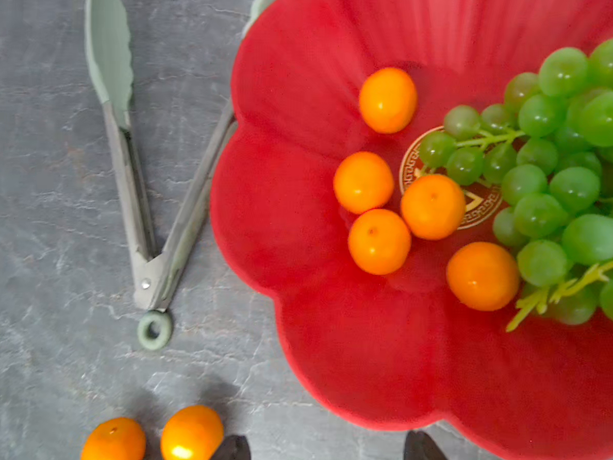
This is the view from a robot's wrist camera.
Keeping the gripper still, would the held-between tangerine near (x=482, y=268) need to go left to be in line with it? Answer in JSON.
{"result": true}
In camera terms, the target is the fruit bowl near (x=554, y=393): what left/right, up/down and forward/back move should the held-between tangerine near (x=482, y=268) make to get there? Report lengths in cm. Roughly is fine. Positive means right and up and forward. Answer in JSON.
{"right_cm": 2, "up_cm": -5, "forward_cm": -2}
